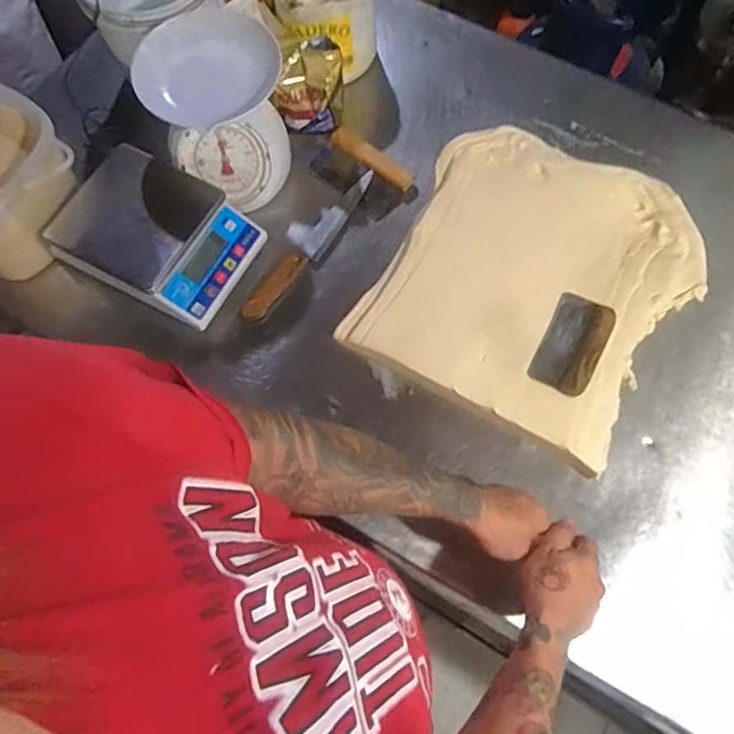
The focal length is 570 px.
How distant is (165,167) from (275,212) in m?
0.169

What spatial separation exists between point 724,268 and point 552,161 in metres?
0.304

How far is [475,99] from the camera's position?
96.5cm

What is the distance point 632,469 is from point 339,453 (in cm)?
45.0

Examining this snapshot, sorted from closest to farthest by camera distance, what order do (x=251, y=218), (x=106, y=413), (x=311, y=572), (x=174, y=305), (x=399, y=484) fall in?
(x=106, y=413)
(x=311, y=572)
(x=399, y=484)
(x=174, y=305)
(x=251, y=218)

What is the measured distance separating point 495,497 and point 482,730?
0.219 m

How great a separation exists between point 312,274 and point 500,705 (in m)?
0.583

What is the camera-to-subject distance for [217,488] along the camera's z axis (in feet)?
1.197

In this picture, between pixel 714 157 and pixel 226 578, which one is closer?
pixel 226 578

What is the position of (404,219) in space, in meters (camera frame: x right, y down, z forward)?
(0.057, -0.225, 0.870)

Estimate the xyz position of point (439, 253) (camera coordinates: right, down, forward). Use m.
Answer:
(0.103, -0.162, 0.814)

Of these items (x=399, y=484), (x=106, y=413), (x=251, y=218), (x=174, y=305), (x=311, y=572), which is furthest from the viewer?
(x=251, y=218)

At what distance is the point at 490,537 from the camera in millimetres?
595

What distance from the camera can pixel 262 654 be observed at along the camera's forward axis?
0.317 m

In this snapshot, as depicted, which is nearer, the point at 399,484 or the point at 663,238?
the point at 399,484

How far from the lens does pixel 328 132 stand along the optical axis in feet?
3.001

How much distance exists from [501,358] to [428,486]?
269 mm

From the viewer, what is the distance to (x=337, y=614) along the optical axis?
406mm

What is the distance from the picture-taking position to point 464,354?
30.44 inches

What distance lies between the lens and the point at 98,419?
0.996 ft

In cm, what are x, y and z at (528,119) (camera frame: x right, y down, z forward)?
(27.0, -41.5, 95.0)

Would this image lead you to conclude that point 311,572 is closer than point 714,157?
Yes

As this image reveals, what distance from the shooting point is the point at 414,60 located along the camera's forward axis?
3.242 feet
